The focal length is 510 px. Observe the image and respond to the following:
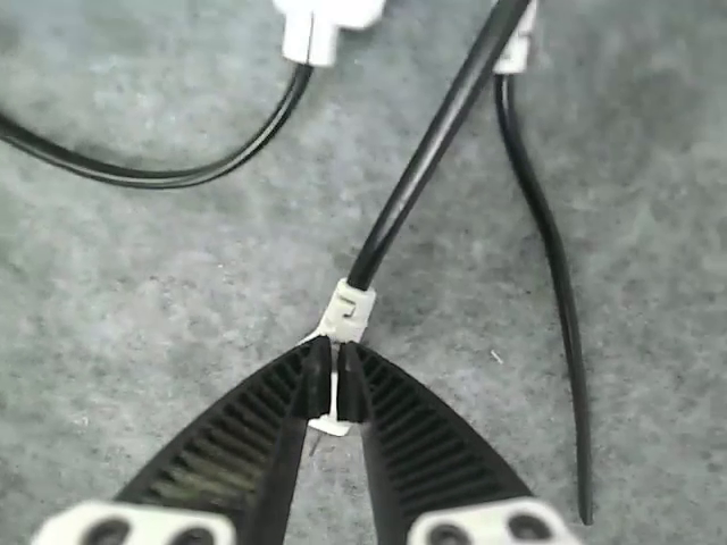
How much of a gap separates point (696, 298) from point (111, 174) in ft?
0.474

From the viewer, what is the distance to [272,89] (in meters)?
0.113

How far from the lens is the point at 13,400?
14.3 cm

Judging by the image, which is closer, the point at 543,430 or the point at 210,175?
the point at 210,175

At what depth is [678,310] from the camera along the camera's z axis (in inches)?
5.10

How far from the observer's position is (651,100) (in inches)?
4.42

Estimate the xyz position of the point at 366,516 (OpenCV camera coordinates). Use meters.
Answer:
(-0.003, 0.073, 0.155)

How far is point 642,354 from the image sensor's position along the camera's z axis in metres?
0.134

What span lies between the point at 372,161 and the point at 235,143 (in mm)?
31

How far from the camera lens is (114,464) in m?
0.150

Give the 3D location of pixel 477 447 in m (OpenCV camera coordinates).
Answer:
(0.018, 0.031, 0.092)

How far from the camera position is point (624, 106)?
11.3cm

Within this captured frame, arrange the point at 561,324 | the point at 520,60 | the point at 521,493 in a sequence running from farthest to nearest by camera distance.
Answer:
1. the point at 561,324
2. the point at 520,60
3. the point at 521,493

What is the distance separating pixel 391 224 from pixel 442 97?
0.030m

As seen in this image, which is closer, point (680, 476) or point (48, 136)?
point (48, 136)

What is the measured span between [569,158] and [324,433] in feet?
0.316

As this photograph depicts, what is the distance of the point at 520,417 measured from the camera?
0.465ft
